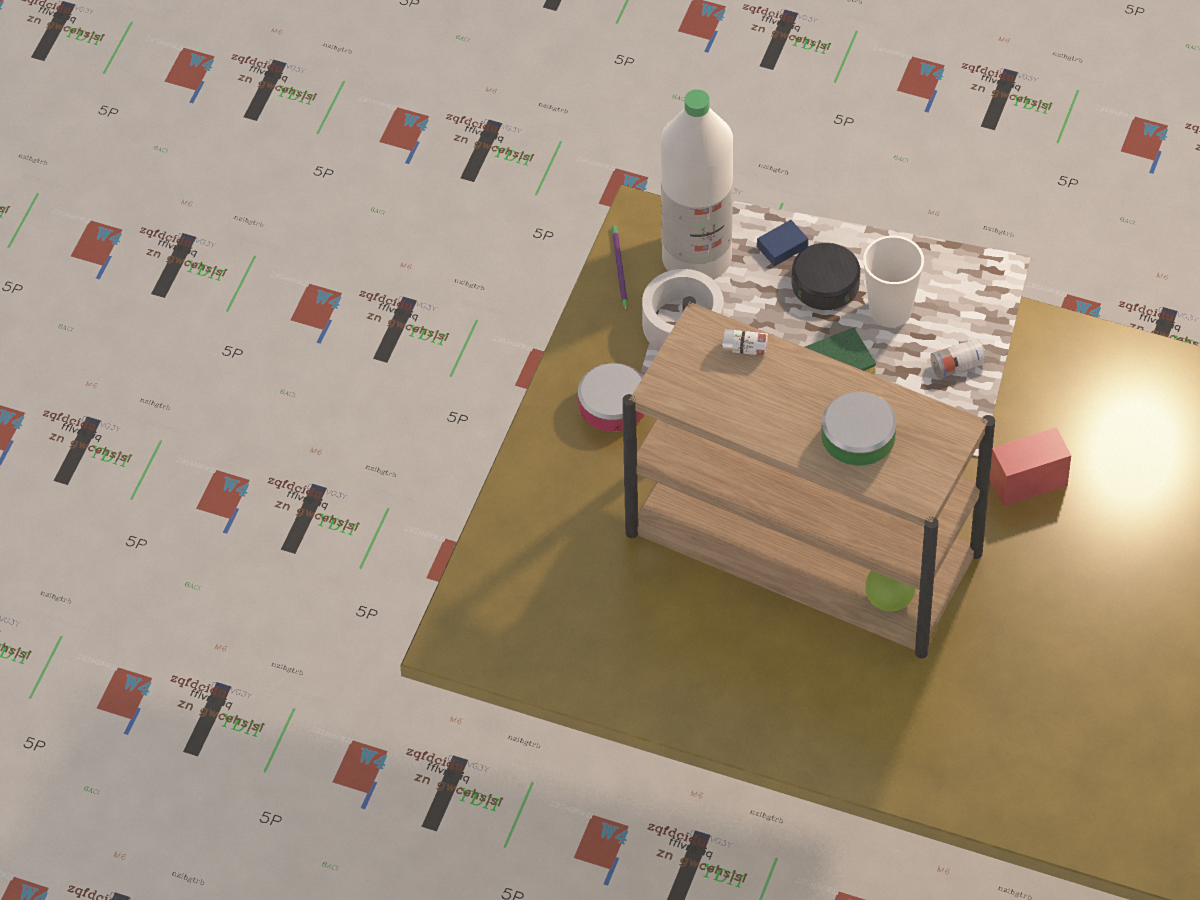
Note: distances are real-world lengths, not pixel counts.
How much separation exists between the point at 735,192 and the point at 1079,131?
0.541m

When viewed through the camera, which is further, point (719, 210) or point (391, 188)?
point (391, 188)

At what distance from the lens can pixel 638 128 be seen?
697.0cm

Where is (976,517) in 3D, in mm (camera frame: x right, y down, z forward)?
(444, 80, 5346)

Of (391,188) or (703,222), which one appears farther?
(391,188)

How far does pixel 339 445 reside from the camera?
664.5 cm

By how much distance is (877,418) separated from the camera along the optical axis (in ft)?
16.908

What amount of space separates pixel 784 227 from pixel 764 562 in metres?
0.498

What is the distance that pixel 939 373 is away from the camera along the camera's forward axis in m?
5.548

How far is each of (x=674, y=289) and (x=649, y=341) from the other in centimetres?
7.5

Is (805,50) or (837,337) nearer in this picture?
(837,337)

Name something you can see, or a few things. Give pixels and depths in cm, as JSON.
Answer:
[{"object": "can", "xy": [607, 395], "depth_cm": 551.6}, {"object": "cup", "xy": [892, 279], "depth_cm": 561.4}]

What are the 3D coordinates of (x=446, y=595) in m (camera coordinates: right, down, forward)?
(-0.183, 0.174, 5.401)

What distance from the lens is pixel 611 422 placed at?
18.063 feet

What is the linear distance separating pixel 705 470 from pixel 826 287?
0.395m

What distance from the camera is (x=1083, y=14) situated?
7084 mm

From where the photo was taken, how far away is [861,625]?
211.05 inches

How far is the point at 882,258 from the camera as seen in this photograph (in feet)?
18.313
